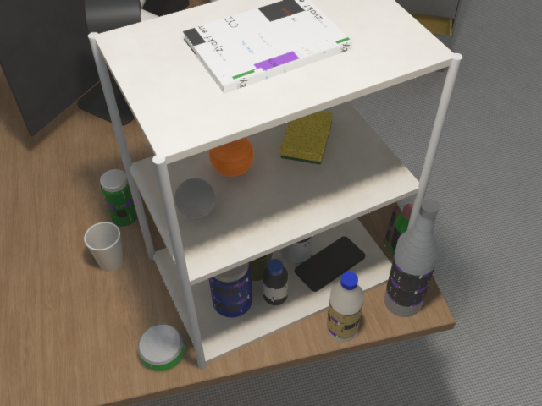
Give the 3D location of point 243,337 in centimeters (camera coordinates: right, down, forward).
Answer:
(-5.3, 25.8, 121.0)

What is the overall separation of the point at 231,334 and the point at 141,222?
0.930ft

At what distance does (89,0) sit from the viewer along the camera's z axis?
3.697ft

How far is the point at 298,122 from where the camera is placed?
115.9cm

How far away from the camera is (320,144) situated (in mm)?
1121

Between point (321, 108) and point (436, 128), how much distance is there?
0.794 feet

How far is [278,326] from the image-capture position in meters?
1.223

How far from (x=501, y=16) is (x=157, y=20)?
8.739ft

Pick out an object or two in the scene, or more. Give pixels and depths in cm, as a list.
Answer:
- jar (118, 197): 132.2 cm
- ball (195, 198): 99.9 cm

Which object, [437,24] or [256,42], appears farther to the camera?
[437,24]

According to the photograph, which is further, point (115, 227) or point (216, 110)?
point (115, 227)

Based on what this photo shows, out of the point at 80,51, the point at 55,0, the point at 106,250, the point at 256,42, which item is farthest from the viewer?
the point at 80,51

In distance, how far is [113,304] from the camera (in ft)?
4.181

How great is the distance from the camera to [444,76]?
2.856 metres

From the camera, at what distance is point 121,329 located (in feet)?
4.059

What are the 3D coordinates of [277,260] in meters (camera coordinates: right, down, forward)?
(0.012, 0.110, 1.195)

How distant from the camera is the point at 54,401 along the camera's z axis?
1144 mm

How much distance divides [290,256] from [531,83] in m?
1.999
